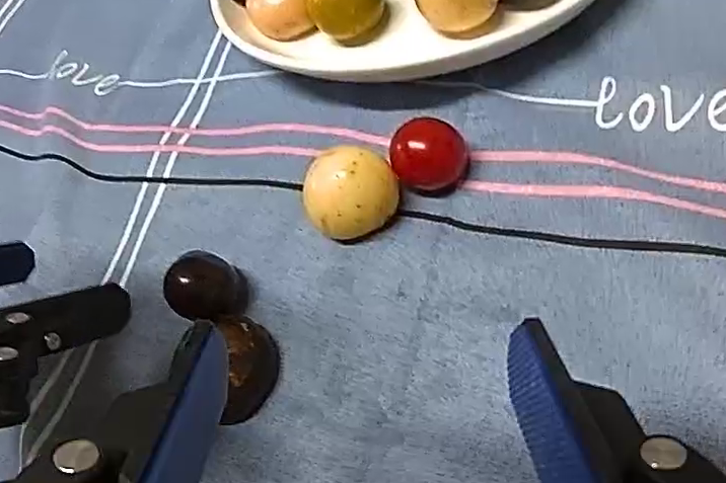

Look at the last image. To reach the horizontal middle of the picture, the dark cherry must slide right.
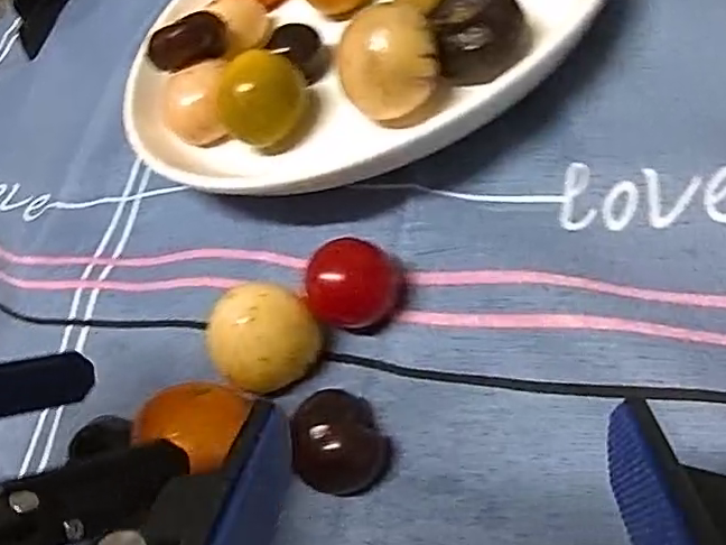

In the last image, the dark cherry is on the left.
